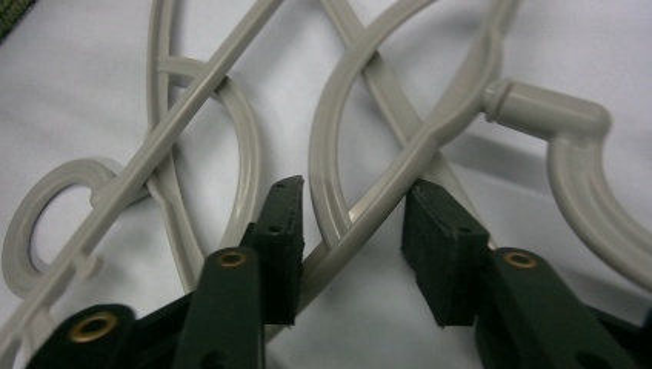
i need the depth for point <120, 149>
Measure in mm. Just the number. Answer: 161
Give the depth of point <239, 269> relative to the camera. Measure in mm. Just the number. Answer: 65
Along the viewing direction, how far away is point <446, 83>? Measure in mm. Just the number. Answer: 126
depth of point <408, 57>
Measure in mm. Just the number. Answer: 134
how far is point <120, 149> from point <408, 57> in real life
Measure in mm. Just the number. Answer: 140
